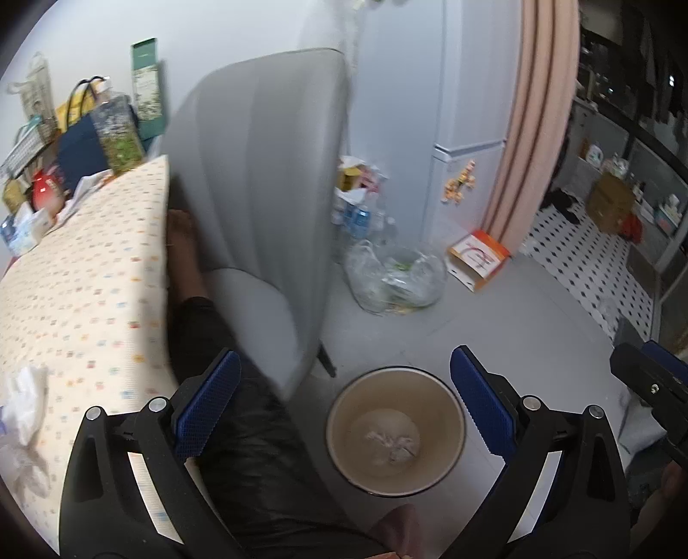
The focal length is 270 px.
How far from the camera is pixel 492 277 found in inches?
43.58

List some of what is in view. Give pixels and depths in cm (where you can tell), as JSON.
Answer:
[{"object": "round beige bin", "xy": [340, 426]}, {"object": "crumpled white tissue", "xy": [24, 404]}, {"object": "white fridge", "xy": [465, 108], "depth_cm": 60.5}, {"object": "orange box", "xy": [477, 258], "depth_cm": 104.8}, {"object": "grey chair", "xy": [267, 172], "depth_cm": 39.6}, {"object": "dotted tablecloth", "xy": [86, 280]}]

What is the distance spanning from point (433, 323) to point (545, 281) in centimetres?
72.7

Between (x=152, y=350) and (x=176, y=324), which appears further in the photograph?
(x=176, y=324)

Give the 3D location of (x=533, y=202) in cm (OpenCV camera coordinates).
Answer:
(81.3, -31.3, 88.6)

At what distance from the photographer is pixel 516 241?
3.483 ft

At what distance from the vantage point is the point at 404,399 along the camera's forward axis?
0.54 m

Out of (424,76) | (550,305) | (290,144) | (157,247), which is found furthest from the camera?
(550,305)

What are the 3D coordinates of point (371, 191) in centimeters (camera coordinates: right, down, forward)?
(10.9, -33.4, 100.9)

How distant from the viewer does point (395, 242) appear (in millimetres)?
1092

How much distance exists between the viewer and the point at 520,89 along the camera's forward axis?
0.65 m

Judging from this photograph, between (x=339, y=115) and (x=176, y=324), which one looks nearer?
(x=339, y=115)

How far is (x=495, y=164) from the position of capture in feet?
2.98

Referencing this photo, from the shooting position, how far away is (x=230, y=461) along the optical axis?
0.682 ft

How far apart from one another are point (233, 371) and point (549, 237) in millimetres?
1859

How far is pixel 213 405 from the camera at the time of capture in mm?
80

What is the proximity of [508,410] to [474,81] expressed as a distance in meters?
0.85

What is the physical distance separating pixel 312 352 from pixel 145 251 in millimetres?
333
